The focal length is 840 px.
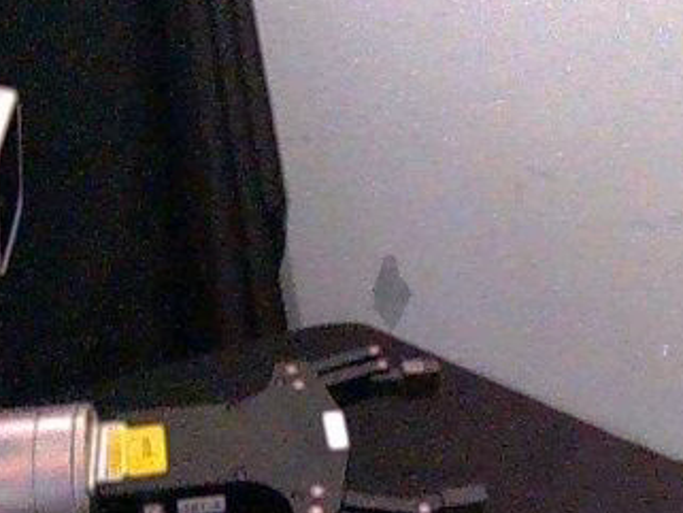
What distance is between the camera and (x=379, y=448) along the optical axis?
2.014 ft

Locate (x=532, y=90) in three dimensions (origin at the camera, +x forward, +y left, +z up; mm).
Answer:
(601, -138, 120)

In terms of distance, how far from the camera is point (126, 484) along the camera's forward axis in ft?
1.057

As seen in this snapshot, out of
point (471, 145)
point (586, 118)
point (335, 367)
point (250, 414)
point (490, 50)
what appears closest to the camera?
point (250, 414)

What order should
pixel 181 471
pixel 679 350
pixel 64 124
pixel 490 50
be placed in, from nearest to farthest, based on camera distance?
pixel 181 471 → pixel 679 350 → pixel 490 50 → pixel 64 124

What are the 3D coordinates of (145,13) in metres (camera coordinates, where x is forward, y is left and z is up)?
(0.948, 0.201, 0.254)

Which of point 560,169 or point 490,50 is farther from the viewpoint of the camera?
point 490,50

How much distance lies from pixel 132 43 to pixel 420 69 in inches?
14.67

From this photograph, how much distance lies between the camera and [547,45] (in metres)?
0.580

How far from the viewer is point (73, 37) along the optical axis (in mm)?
919

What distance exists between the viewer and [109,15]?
3.056 ft

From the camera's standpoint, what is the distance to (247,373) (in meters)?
0.775

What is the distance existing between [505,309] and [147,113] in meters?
0.485

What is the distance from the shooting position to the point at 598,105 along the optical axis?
551 millimetres

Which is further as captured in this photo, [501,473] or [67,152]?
[67,152]

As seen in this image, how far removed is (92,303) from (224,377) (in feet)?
0.871

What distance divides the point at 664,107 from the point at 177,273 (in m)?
0.645

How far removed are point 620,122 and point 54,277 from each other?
0.644 metres

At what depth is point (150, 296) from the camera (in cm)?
99.8

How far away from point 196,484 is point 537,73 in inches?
15.71

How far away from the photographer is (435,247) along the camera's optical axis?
74.8 centimetres

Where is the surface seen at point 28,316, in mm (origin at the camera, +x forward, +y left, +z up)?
(941, 326, -65)
